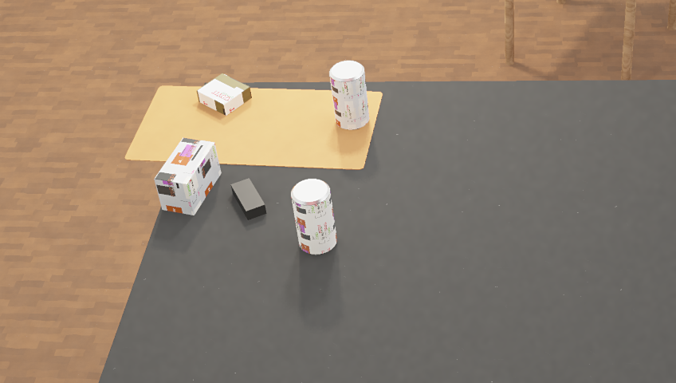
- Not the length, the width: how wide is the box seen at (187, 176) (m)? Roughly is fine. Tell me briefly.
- Close to 0.1 m.
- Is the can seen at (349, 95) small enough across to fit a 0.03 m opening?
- No.
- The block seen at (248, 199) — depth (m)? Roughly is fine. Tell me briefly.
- I'd say 2.2 m.
